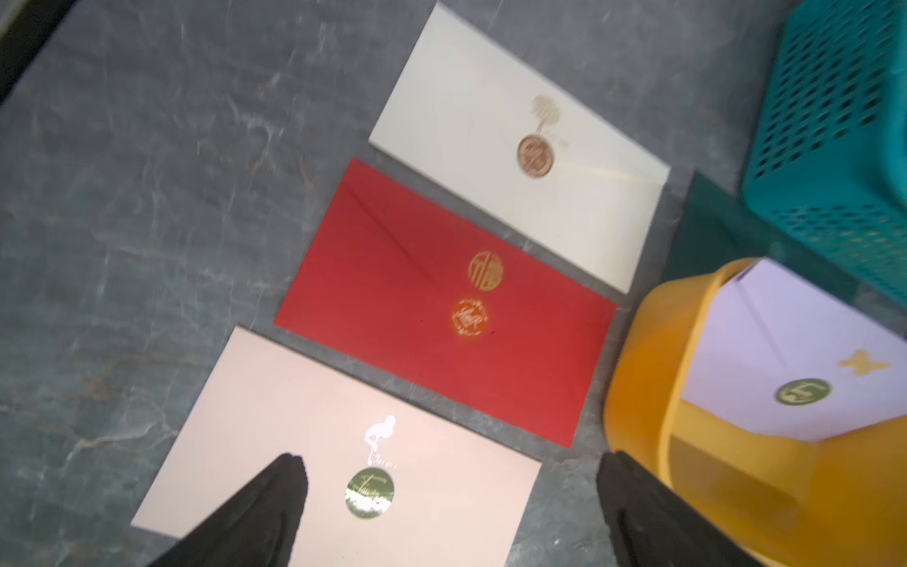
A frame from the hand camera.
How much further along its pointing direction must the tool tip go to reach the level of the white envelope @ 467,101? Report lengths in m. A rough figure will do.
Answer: Ignoring sideways offset, the white envelope @ 467,101 is ahead of the fingertips along the gripper's axis by 0.20 metres.
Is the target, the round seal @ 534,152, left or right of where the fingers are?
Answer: In this image, the round seal @ 534,152 sits on the gripper's right.
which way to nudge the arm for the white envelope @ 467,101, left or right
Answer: To reach the white envelope @ 467,101, the hand has to go right.
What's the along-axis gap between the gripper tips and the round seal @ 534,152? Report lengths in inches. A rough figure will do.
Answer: Ignoring sideways offset, the round seal @ 534,152 is ahead of the fingertips along the gripper's axis by 8 inches.
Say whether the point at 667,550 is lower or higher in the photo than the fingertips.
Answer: The point at 667,550 is lower in the photo.
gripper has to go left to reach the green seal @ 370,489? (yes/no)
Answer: Yes
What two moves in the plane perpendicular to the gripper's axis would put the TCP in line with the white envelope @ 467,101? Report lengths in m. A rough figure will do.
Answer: Aligning the claw with the white envelope @ 467,101 in the gripper's own frame takes 0.01 metres to the right and 0.10 metres up.
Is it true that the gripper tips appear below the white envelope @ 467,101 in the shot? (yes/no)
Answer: Yes.
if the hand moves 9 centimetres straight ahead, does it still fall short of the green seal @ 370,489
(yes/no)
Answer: No
